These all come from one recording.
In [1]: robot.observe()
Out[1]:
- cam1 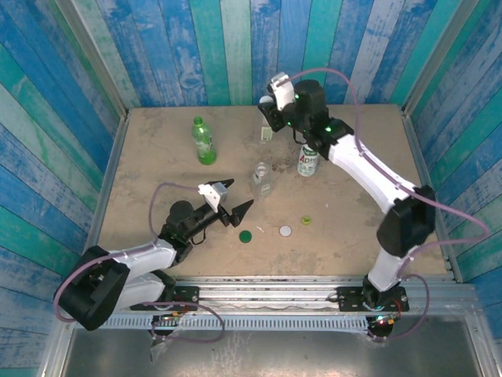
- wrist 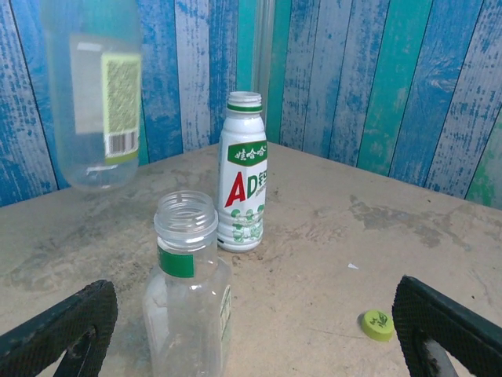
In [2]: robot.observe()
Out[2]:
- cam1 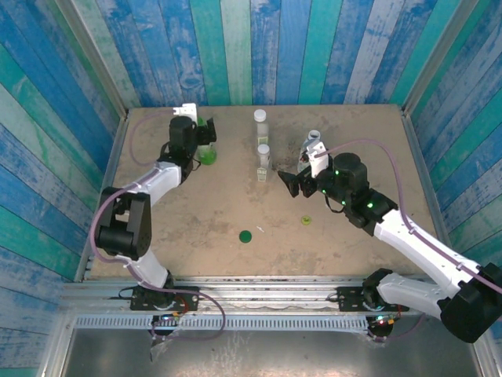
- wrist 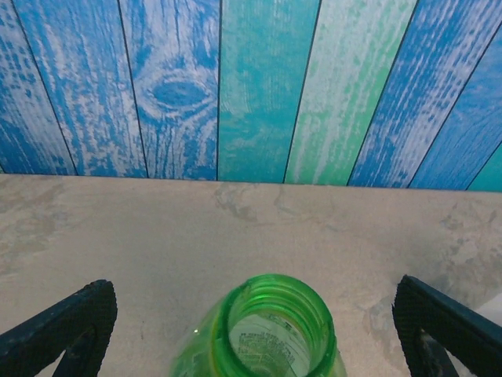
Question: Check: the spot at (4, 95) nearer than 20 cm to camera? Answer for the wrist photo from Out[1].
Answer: no

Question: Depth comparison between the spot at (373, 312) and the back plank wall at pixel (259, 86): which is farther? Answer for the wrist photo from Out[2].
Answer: the back plank wall at pixel (259, 86)

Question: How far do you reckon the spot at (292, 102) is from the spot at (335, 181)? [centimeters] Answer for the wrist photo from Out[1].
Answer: about 30.9 cm

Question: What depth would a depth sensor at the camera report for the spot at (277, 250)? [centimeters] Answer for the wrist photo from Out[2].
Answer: about 34.0 cm

